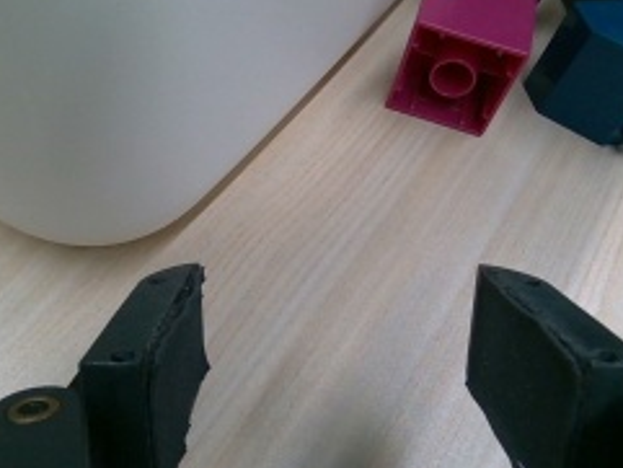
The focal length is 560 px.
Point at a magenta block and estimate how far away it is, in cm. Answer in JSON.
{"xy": [469, 45], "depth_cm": 15.2}
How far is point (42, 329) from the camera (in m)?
0.13
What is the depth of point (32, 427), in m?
0.06
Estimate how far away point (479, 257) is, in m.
0.15
